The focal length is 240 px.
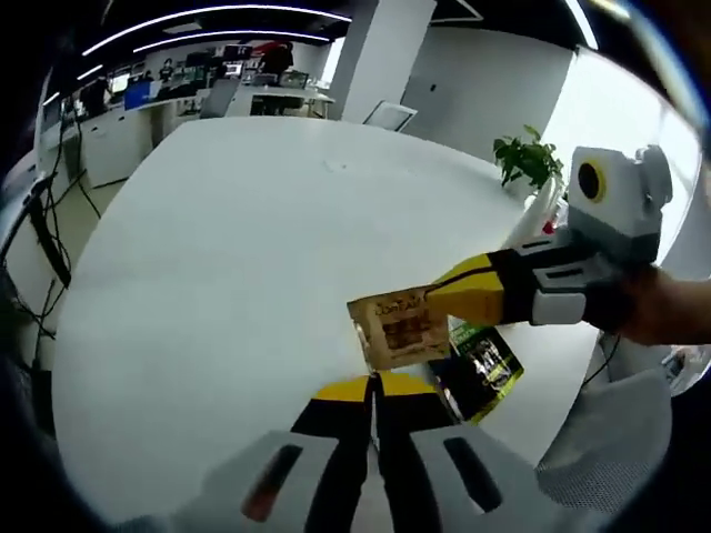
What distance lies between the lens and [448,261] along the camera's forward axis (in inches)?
12.78

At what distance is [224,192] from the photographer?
31.1 centimetres

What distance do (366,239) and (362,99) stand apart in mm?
2750

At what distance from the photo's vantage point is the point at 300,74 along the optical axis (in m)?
2.757

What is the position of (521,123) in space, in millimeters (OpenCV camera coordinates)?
(1763, -1543, 1745)

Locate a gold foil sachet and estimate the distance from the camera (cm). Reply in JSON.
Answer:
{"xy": [400, 330], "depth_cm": 14.3}

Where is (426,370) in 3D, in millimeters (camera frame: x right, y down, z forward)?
(60, 96, 193)

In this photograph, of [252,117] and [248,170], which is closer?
[248,170]

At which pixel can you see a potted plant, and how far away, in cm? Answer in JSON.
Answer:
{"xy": [528, 161], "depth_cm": 70.1}

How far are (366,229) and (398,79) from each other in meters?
2.975

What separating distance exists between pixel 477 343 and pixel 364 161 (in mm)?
484

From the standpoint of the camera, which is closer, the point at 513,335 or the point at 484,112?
the point at 513,335

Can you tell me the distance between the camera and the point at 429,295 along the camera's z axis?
0.452 ft

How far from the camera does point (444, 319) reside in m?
0.144

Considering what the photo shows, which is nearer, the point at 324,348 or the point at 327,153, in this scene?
the point at 324,348

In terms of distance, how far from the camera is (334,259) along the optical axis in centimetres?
26.9

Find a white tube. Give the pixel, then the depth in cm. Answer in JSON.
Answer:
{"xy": [536, 213], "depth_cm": 19.1}

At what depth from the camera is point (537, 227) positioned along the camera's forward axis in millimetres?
199

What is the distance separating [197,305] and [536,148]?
115.7cm

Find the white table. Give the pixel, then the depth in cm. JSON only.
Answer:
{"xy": [222, 244], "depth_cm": 23.8}

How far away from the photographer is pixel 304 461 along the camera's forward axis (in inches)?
1.81
